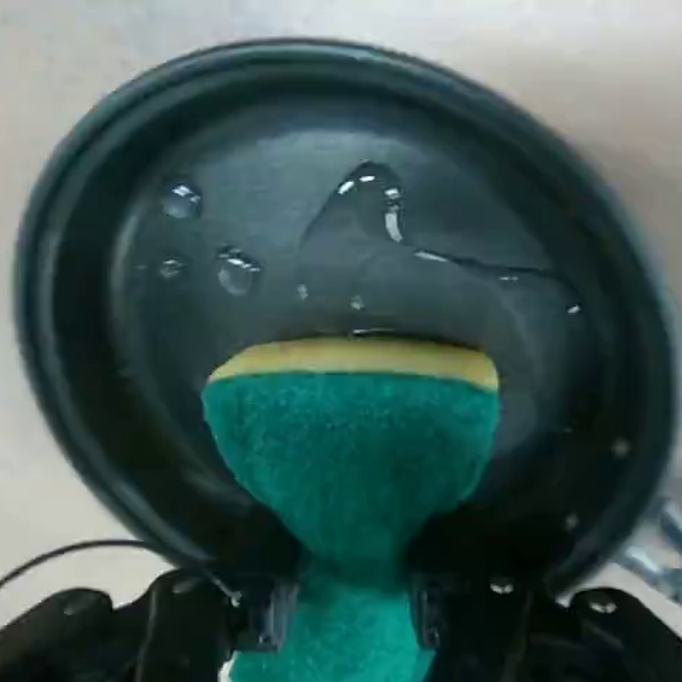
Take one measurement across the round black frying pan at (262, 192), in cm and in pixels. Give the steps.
Actual span ≈ 15.4 cm
Edges: (17, 282), (669, 333)
Apparent span = √((669 − 17)² + (333 − 282)²) = 654 px
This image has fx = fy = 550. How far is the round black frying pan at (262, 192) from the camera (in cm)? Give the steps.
Distance from the camera = focal length × actual span ÷ apparent span = 550 × 15.4 ÷ 654 = 13.0 cm
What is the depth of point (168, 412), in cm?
17.4
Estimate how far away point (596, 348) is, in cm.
13.6
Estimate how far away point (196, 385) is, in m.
0.170
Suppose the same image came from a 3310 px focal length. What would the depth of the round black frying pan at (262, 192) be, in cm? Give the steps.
Distance from the camera = focal length × actual span ÷ apparent span = 3310 × 15.4 ÷ 654 = 77.9 cm
